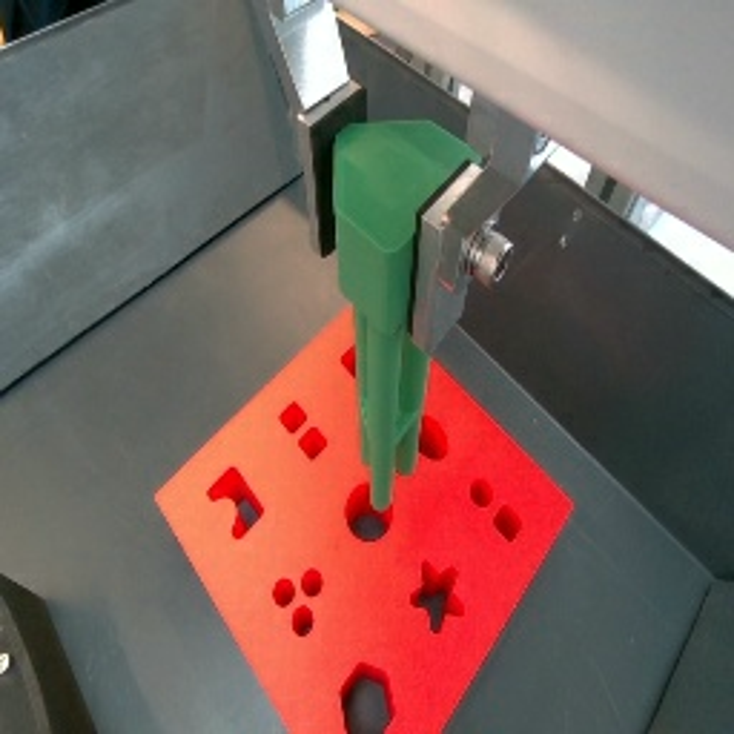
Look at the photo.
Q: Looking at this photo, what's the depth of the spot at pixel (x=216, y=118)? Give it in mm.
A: 520 millimeters
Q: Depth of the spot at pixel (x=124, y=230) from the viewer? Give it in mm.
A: 483 millimeters
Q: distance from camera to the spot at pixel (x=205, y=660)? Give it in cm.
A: 33.5 centimeters
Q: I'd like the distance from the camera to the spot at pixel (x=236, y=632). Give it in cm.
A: 29.8 centimeters
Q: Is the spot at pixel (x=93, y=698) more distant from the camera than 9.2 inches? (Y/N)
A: Y
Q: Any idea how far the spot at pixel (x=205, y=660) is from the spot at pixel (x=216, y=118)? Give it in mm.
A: 429 millimeters
